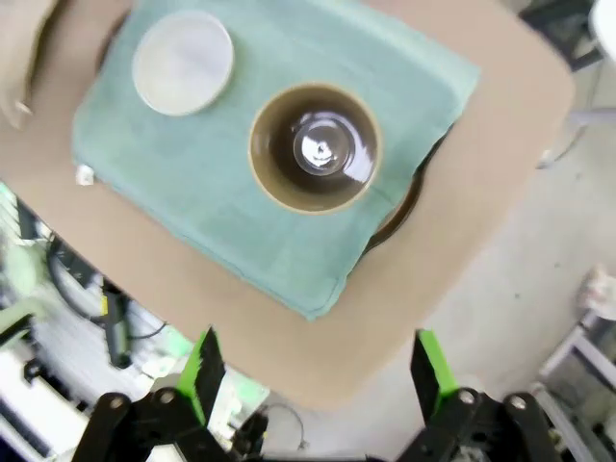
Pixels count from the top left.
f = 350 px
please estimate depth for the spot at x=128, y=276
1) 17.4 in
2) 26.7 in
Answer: 1)
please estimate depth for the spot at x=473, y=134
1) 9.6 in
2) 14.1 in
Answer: 2)
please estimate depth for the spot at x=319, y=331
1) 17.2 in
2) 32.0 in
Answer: 1)
